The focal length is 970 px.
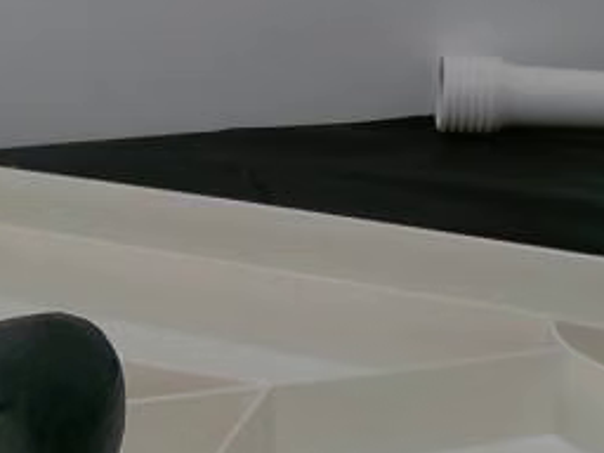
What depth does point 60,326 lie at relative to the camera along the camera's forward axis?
0.10 meters

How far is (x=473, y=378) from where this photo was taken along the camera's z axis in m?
0.27

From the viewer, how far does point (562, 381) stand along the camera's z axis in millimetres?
278

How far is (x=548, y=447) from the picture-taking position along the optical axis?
0.27m

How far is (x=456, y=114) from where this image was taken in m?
0.58
